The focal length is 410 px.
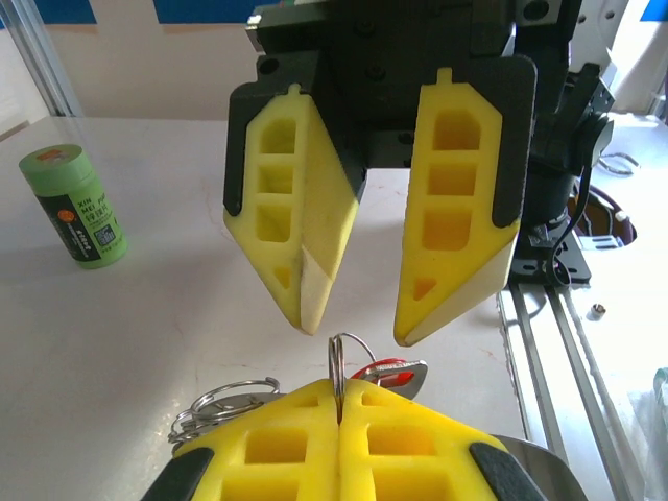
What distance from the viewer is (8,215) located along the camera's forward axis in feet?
1.54

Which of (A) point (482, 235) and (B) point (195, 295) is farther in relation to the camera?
(B) point (195, 295)

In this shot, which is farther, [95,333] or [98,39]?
[98,39]

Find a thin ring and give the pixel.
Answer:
[334,359]

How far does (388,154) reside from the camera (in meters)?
0.16

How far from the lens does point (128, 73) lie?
0.72m

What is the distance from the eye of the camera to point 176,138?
2.006 ft

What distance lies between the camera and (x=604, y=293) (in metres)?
0.34

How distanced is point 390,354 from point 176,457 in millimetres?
256

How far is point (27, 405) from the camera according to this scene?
0.28 meters

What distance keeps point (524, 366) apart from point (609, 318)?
0.302ft

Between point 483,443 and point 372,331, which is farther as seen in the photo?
point 372,331

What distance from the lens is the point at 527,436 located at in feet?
0.84

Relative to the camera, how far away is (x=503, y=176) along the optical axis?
92mm

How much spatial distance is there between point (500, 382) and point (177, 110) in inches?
27.87

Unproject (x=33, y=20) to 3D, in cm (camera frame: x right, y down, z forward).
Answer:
(-50.2, -38.3, 67.9)

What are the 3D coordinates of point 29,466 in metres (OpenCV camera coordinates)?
(-0.189, 0.134, 0.253)

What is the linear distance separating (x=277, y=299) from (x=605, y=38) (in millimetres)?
335
